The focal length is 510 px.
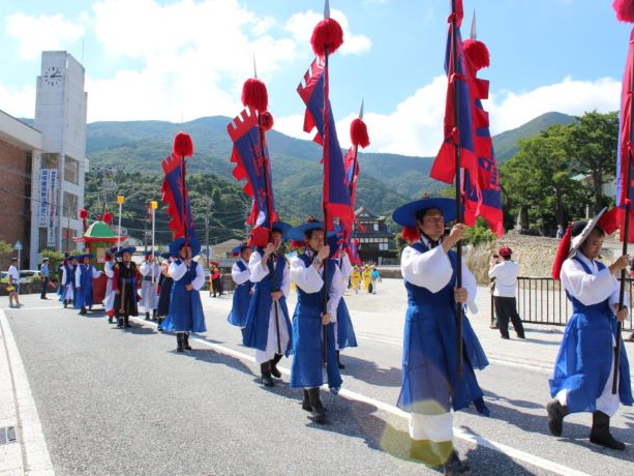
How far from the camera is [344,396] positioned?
5483 millimetres

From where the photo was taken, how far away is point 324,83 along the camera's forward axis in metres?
5.28

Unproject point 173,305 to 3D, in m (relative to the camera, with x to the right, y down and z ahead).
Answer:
(-2.38, 1.12, 8.55)

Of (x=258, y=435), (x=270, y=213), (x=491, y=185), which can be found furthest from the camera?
(x=270, y=213)

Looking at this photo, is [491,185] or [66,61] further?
[66,61]

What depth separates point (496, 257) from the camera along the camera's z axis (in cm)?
1138

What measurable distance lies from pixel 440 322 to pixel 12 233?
47802 millimetres

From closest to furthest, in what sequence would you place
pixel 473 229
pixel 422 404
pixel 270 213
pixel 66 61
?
pixel 422 404 < pixel 270 213 < pixel 473 229 < pixel 66 61

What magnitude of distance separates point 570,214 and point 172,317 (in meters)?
38.4

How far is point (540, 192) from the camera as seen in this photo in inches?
1521

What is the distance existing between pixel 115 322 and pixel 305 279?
32.1ft

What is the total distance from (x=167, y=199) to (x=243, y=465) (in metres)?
6.54

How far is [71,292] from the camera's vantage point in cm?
1817

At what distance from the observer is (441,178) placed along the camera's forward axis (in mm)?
4214

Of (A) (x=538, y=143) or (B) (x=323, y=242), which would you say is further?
(A) (x=538, y=143)

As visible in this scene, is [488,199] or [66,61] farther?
[66,61]

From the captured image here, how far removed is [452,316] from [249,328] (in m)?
3.12

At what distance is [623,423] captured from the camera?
14.6 feet

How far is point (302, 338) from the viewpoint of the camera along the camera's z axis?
15.6 feet

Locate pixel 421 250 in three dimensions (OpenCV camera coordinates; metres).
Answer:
(0.75, 0.09, 3.68)

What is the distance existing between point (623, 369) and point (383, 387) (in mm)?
2566

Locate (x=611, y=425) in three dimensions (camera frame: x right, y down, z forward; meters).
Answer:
(2.53, 1.61, 4.41)

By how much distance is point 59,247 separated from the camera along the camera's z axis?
43.2 meters
